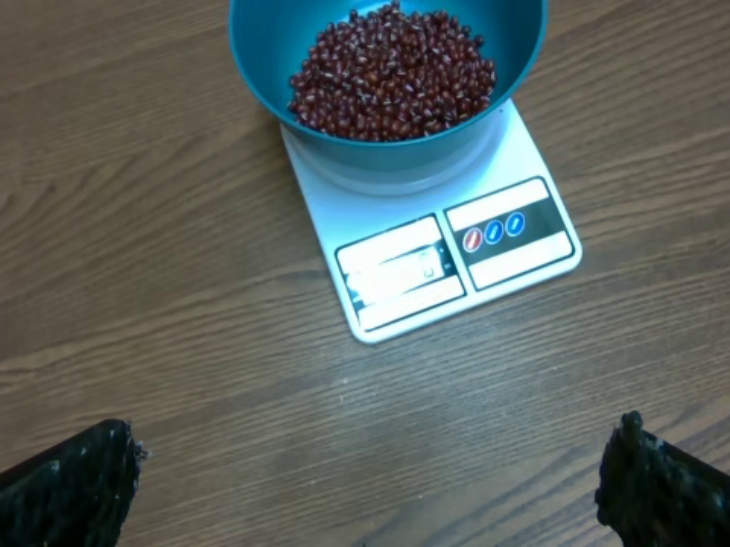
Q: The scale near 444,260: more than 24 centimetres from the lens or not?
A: Yep
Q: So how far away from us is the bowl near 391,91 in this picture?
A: ~29.3 centimetres
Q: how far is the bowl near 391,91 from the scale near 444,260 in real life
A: ~10.6 centimetres
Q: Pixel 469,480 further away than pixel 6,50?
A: Nope
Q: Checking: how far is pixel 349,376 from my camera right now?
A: ~30.9 centimetres
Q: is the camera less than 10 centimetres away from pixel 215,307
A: Nope
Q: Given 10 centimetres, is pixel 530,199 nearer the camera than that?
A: Nope
